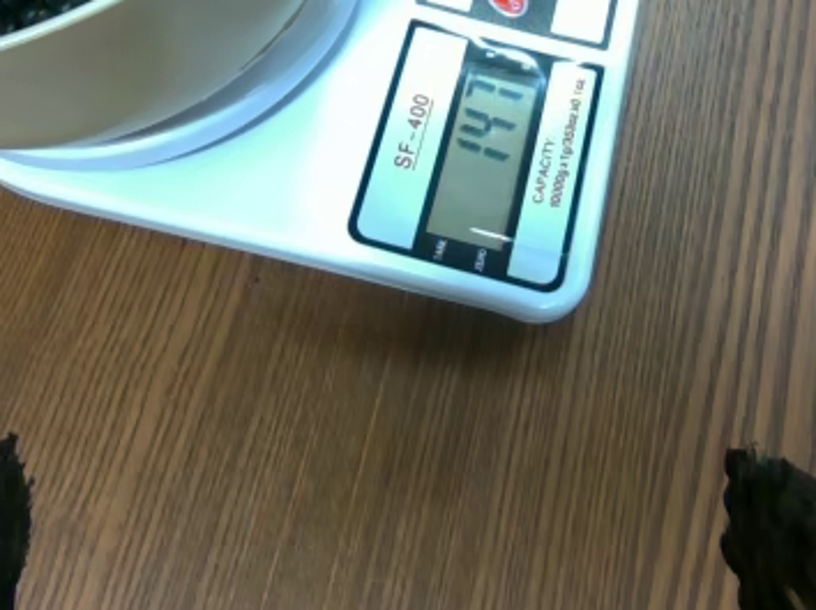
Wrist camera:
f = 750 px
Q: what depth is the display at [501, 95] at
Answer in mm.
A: Maybe 205 millimeters.
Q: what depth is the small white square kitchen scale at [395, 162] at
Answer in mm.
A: Maybe 198 millimeters.
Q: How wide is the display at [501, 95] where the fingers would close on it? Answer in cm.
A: About 2.0 centimeters across.
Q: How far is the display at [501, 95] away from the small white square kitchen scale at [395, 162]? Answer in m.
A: Around 0.035 meters.
